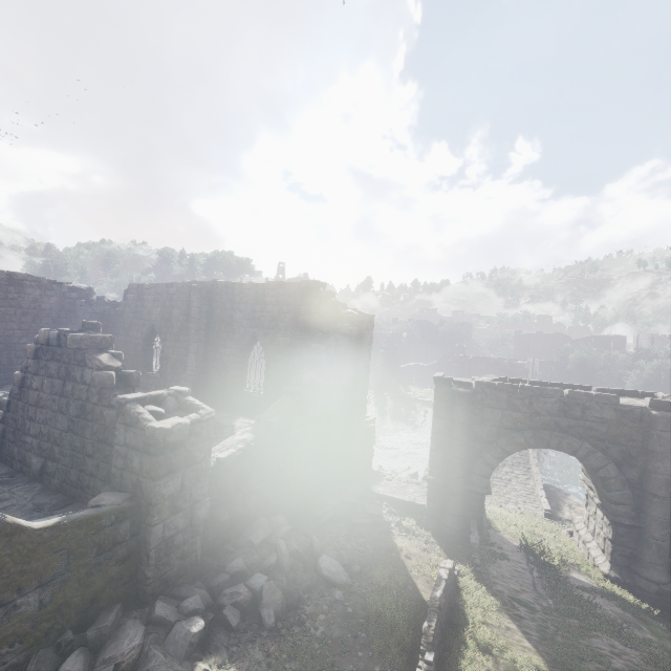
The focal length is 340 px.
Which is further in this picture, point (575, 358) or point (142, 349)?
point (575, 358)

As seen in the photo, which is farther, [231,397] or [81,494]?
[231,397]

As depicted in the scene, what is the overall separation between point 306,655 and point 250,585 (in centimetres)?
174

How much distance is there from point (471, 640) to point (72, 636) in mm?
7113

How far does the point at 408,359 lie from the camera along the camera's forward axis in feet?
209

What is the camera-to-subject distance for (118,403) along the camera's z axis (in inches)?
267

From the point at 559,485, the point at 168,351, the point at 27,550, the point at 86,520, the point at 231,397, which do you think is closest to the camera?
the point at 27,550

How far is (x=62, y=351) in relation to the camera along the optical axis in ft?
27.6

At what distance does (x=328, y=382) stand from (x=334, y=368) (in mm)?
666

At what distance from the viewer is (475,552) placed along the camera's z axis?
9.91 metres

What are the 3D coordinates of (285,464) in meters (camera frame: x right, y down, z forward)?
(-1.60, 4.15, 10.76)

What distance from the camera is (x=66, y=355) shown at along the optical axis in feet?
27.3

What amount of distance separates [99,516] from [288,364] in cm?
1140

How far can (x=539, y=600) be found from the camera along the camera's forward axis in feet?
27.9

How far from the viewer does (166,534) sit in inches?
257

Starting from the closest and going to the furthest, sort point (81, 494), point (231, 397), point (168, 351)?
point (81, 494) < point (231, 397) < point (168, 351)

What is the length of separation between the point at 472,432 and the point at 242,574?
847cm

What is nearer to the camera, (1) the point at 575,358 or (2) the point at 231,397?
(2) the point at 231,397

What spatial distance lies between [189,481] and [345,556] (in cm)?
510

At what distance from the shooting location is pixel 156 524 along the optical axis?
20.7 feet

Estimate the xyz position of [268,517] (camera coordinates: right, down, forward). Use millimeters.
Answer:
(-1927, 5265, 9711)

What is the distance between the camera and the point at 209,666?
5.69m

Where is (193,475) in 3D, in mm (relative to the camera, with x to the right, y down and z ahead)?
(-2969, 2925, 7012)
